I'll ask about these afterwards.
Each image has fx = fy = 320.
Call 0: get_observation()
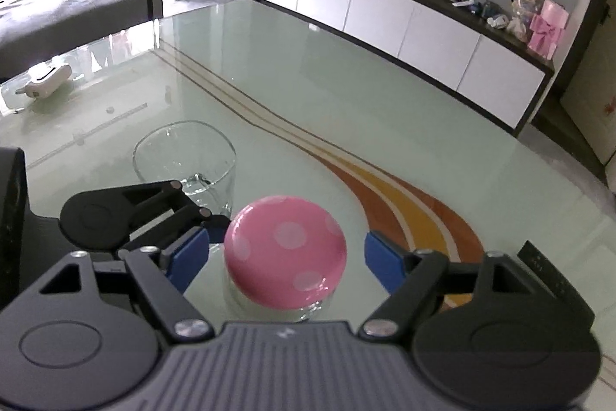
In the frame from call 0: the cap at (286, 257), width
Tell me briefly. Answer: 54 mm
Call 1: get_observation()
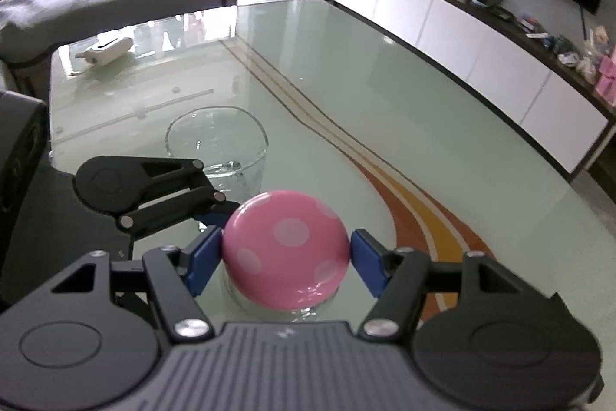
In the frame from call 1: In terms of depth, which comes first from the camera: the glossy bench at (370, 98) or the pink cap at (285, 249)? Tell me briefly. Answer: the pink cap
